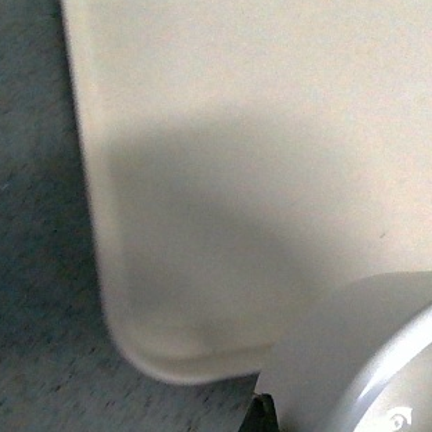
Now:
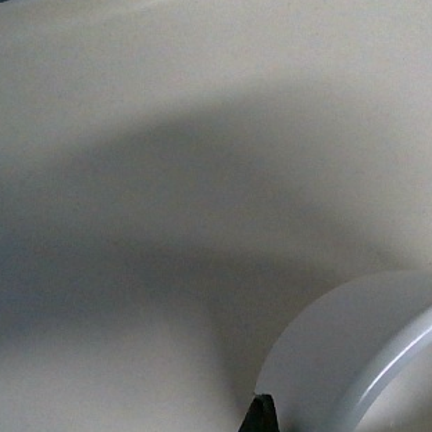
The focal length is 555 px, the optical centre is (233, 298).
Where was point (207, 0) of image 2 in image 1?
out of view
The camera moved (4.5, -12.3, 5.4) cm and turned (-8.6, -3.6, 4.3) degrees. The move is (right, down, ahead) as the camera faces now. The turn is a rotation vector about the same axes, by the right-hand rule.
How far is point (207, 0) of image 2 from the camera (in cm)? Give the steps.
In image 1: out of view, so can't triangulate
Depth ≈ 17.9 cm
